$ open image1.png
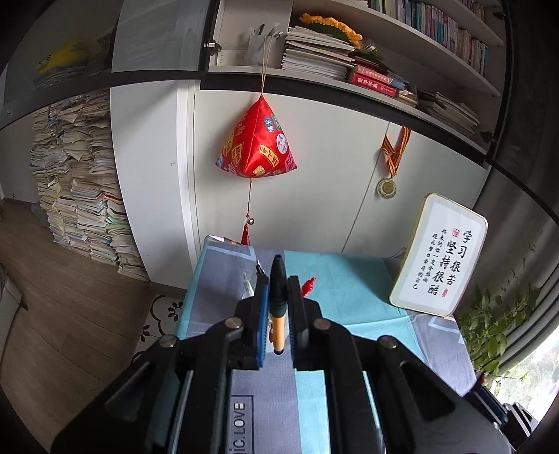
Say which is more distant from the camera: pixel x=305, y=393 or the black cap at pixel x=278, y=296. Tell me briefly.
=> Pixel x=305, y=393.
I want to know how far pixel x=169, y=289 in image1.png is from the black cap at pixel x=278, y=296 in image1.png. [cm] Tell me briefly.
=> About 92.2 cm apart.
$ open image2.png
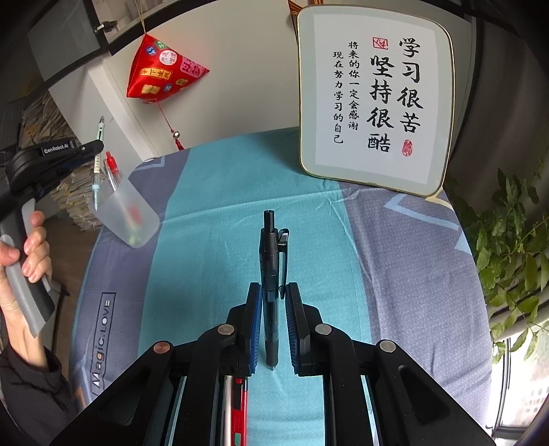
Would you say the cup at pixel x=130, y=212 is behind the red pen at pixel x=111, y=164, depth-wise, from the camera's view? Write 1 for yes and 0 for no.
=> 1
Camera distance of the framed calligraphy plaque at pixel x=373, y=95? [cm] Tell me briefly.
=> Approximately 18.5 cm.
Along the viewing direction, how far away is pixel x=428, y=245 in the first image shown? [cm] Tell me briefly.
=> Its depth is about 35.2 cm.
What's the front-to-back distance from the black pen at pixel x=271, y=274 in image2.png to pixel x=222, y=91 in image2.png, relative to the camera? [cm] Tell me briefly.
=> 34.0 cm farther.
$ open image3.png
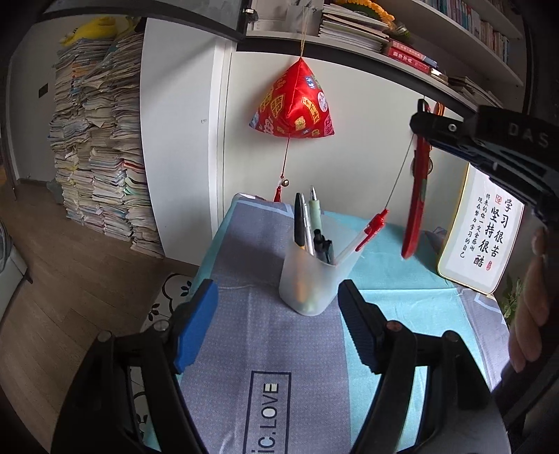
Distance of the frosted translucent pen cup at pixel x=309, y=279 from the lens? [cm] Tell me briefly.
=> 20.2 cm or so.
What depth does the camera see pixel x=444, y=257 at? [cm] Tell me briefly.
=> Looks like 30.7 cm.
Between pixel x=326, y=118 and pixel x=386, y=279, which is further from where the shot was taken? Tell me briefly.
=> The more distant is pixel x=326, y=118.
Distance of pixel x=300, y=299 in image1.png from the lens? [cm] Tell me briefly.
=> The camera is 9.8 cm from pixel x=300, y=299 in image1.png.
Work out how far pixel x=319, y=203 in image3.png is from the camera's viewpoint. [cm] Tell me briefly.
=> Roughly 22.1 cm from the viewpoint.
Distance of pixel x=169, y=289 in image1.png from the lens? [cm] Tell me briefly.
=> Close to 84.9 cm.
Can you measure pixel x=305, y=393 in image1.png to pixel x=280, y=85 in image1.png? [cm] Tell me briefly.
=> About 64.0 cm.
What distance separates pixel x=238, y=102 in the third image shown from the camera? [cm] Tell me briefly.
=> Looks like 48.9 cm.
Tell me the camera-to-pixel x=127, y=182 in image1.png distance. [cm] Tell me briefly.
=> The camera is 53.0 cm from pixel x=127, y=182 in image1.png.
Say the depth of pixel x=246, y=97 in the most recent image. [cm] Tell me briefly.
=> Around 47.9 cm.
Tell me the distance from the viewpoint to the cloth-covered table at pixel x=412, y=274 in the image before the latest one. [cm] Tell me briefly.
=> I'd say 18.0 cm.
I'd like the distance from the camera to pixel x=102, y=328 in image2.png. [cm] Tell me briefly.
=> It's roughly 20.6 cm from the lens.
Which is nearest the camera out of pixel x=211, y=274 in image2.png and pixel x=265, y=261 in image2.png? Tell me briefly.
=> Pixel x=265, y=261 in image2.png is nearer the lens.
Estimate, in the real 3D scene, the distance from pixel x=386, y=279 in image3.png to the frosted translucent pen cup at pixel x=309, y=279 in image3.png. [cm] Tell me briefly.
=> It comes to 17.0 cm.
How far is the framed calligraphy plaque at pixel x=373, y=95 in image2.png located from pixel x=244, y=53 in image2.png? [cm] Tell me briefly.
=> Straight line: 38.4 cm.
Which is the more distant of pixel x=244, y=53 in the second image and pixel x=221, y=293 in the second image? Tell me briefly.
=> Pixel x=244, y=53 in the second image is further away.
